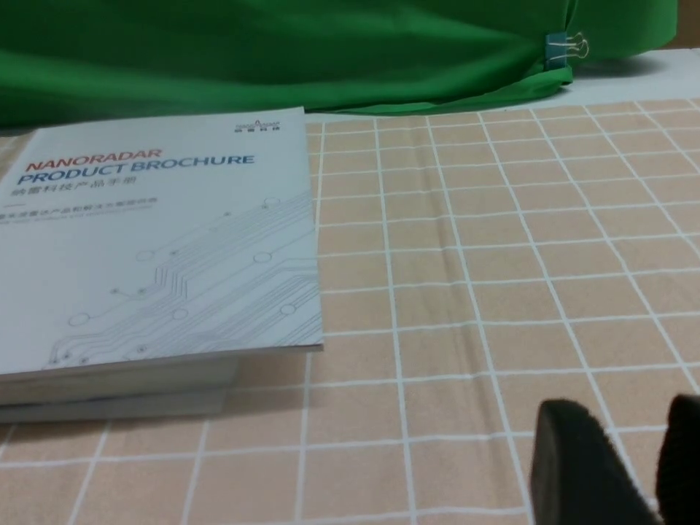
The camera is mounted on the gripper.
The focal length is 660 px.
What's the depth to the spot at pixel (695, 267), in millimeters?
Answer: 350
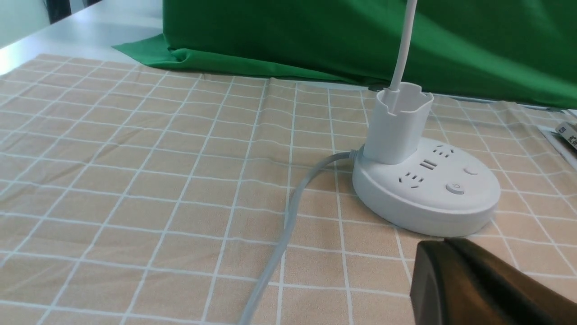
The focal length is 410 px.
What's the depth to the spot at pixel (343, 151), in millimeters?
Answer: 458
